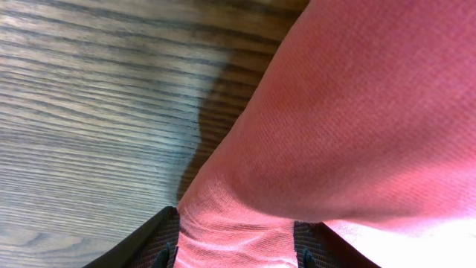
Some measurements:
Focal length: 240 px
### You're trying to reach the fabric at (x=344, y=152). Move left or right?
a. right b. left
a

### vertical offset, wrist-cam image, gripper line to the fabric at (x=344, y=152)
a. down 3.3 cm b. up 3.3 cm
b

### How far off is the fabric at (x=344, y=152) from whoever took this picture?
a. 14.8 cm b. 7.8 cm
b

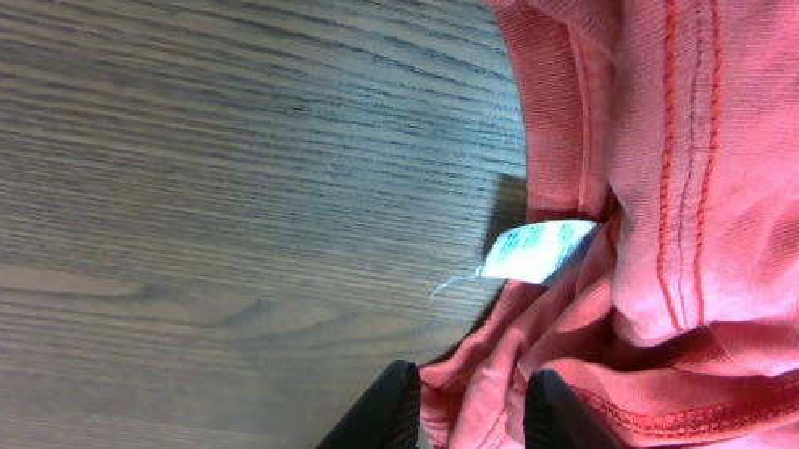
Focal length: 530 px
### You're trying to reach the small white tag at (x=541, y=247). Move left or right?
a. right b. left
a

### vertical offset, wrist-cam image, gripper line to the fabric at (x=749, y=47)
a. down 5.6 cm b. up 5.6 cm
b

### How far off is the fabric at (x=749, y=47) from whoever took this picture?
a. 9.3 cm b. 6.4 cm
a

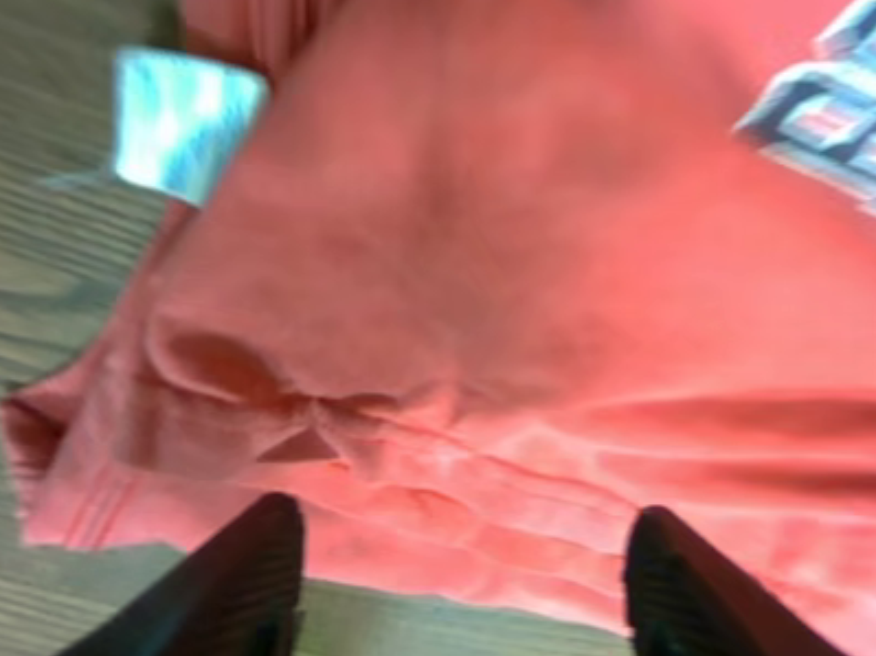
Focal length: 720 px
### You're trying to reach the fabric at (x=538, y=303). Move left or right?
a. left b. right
b

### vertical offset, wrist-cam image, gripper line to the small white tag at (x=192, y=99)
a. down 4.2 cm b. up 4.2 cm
b

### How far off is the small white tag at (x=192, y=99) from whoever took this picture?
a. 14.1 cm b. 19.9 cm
a

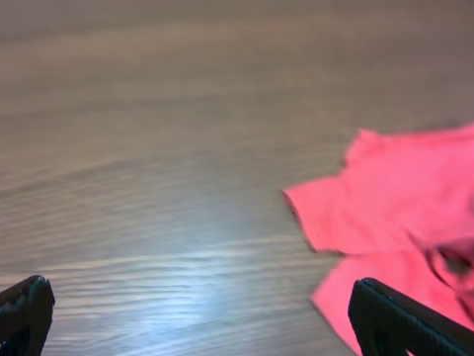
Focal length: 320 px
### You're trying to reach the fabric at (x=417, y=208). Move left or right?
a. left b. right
b

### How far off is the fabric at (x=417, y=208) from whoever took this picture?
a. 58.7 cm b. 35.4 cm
b

